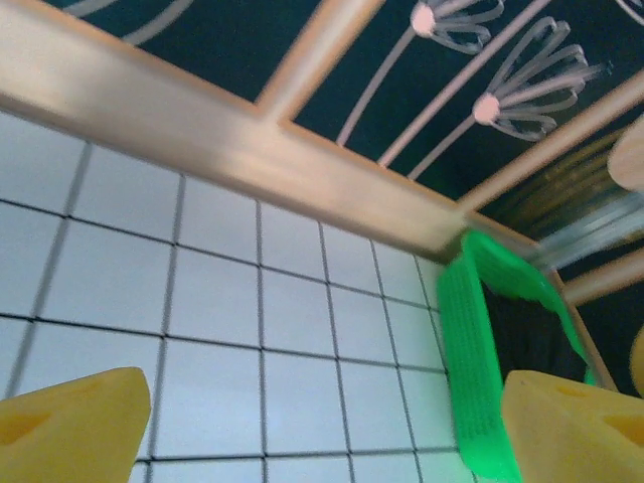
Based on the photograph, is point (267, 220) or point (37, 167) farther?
point (267, 220)

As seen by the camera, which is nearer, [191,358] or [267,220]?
[191,358]

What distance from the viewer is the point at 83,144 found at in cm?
40.9

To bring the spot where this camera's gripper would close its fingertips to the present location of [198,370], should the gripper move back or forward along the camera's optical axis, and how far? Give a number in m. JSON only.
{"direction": "forward", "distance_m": 0.267}

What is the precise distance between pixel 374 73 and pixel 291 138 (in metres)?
0.119

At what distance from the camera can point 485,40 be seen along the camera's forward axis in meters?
0.396

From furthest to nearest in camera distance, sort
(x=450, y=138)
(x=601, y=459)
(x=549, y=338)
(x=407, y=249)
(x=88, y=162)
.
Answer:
(x=407, y=249)
(x=549, y=338)
(x=450, y=138)
(x=88, y=162)
(x=601, y=459)

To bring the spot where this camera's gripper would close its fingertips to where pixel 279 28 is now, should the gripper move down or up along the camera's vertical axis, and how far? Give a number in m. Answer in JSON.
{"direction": "up", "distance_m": 0.232}

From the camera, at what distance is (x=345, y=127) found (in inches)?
18.44

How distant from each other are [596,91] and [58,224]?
23.36 inches

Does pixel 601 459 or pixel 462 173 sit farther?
pixel 462 173

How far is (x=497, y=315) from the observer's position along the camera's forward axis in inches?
23.39

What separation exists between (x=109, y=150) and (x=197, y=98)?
0.112m

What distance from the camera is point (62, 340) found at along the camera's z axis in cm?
31.0

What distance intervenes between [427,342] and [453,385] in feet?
0.221

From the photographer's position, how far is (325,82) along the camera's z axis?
0.415 meters

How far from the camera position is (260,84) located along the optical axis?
1.340ft

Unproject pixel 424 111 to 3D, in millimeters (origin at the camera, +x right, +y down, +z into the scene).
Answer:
(121, -154, 461)

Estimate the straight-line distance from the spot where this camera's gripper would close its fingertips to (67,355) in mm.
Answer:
295

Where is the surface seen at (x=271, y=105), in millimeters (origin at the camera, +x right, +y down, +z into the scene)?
(-53, -150, 430)

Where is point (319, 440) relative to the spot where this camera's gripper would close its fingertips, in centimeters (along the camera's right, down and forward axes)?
(-0.2, 16.2, 30.3)

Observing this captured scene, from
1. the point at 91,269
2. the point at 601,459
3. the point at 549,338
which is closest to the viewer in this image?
the point at 601,459

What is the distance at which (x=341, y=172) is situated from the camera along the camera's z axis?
0.525 meters

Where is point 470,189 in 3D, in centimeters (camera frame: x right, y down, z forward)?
(22.4, -8.1, 59.2)

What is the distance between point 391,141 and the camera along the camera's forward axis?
49.5 cm

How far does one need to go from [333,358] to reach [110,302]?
0.244 metres

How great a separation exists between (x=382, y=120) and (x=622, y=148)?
14.33 inches
